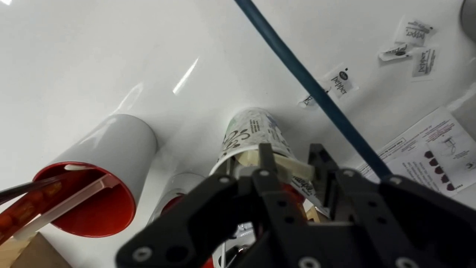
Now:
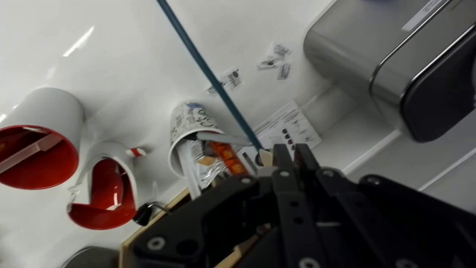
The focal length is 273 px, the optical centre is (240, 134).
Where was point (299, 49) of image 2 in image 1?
[452, 23]
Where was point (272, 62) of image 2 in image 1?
[403, 51]
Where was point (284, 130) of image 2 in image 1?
[427, 153]
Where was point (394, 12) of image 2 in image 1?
out of view
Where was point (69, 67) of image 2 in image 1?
[137, 89]
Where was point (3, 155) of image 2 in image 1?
[60, 196]
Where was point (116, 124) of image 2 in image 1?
[192, 152]
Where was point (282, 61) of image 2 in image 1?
[421, 47]
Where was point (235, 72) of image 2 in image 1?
[343, 72]
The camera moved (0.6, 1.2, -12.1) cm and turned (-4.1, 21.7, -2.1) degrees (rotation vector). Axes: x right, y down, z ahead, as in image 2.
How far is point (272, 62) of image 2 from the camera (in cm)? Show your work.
In image 1: (403, 51)
Lens distortion: small
Corrected for the turn = (403, 51) rotated by (4.1, -21.7, 2.1) degrees = (289, 45)
Disparity in x = 289 − 272 = 17 px
Pixels from centre = 289 − 240 = 49 px
Depth = (focal length × move right − pixels from centre × move ahead) / disparity = (273 × 0.6 − 49 × (-12.1)) / 17 = (163.8 − (-592.9)) / 17 = 756.7 / 17 = 44.5 cm
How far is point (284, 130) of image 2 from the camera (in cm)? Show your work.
In image 1: (427, 153)
Lens distortion: small
Corrected for the turn = (427, 153) rotated by (4.1, -21.7, 2.1) degrees = (301, 136)
Disparity in x = 301 − 284 = 17 px
Pixels from centre = 301 − 240 = 61 px
Depth = (focal length × move right − pixels from centre × move ahead) / disparity = (273 × 0.6 − 61 × (-12.1)) / 17 = (163.8 − (-738.1)) / 17 = 901.9 / 17 = 53.1 cm
